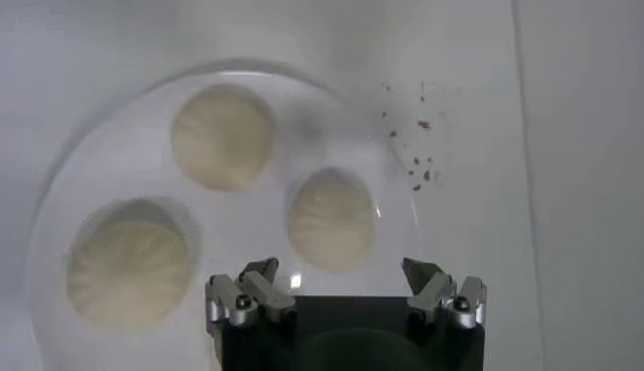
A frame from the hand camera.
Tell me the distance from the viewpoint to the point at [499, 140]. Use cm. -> 36.8 cm
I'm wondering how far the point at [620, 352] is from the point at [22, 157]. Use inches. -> 24.0 in
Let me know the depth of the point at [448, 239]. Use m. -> 0.350 m
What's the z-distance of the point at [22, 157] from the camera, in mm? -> 245 mm
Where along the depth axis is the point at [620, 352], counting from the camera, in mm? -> 369 mm
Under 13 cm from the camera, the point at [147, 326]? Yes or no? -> No
